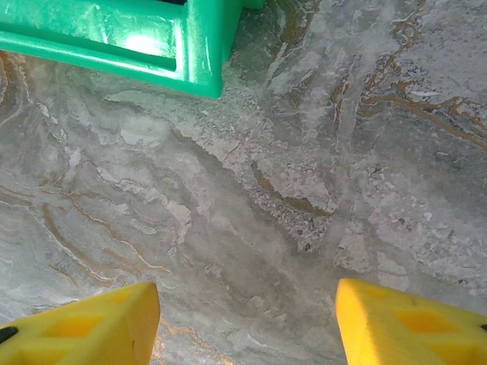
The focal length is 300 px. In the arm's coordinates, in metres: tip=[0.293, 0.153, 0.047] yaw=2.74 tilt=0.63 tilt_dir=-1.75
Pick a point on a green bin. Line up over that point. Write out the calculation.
Green bin: pixel (152, 38)
Going straight down, the gripper lands at: (259, 279)
Offset right in the picture ≈ -0.030 m
Offset up in the picture ≈ 0.087 m
Picture right, in the arm's axes = (cos(yaw), sin(yaw)) = (cos(2.74), sin(2.74)) = (-0.920, 0.391)
Picture up, in the arm's axes = (-sin(yaw), cos(yaw)) = (-0.391, -0.920)
Move = offset right × picture right + offset up × picture up = -0.030 × (-0.920, 0.391) + 0.087 × (-0.391, -0.920) = (-0.006, -0.092) m
Goal = tip + move = (0.293, 0.153) + (-0.006, -0.092) = (0.287, 0.061) m
Length of the move = √((-0.006)² + (-0.092)²) = 0.092 m
Lined up to begin with (within 0.02 m)? 0.092 ≥ 0.02, so no
